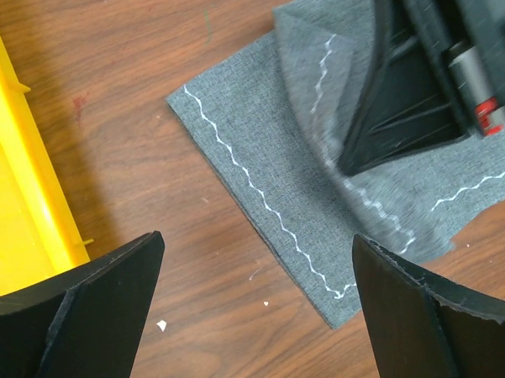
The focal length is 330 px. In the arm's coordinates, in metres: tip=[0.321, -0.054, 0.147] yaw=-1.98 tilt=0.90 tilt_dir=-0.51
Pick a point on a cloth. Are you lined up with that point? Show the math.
Cloth: at (267, 112)
Going straight down, the gripper lands at: (242, 223)
Gap right in the picture ≈ 0.021 m
Gap up in the picture ≈ 0.096 m
Picture right, in the arm's axes = (cos(yaw), sin(yaw)) = (cos(-1.98), sin(-1.98)) = (-0.398, -0.917)
Picture up, in the arm's axes = (-sin(yaw), cos(yaw)) = (0.917, -0.398)
Move = gap right * picture right + gap up * picture up = 0.021 * (-0.398, -0.917) + 0.096 * (0.917, -0.398) = (0.080, -0.057) m
New position = tip + move = (0.321, -0.054) + (0.080, -0.057) = (0.401, -0.111) m
Length of the move = sqrt(0.080^2 + (-0.057)^2) = 0.098 m
Lined up (within 0.02 m)? 0.098 >= 0.02, so no
